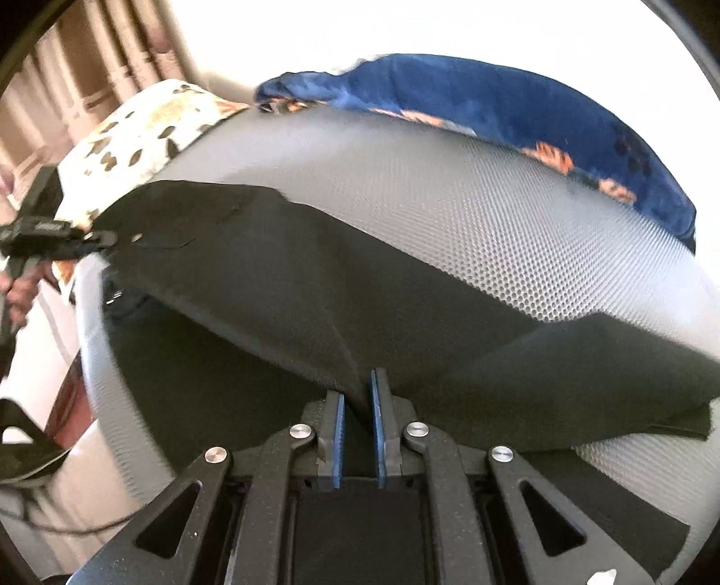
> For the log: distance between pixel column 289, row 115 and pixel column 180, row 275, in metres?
0.475
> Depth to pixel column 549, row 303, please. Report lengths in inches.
7.0
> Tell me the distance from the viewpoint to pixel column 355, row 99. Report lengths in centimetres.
35.3
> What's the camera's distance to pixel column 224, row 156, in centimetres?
44.4
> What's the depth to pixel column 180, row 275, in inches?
8.1
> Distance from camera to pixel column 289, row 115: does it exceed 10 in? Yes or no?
yes
